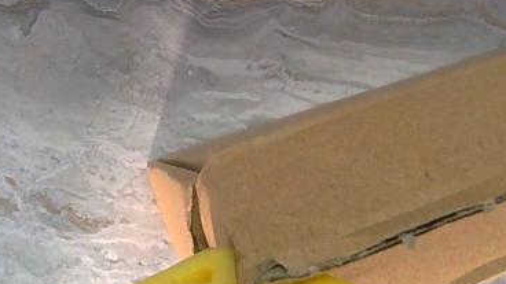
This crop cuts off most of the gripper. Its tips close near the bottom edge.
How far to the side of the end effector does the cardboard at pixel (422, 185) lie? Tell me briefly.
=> 36 mm to the right or so.
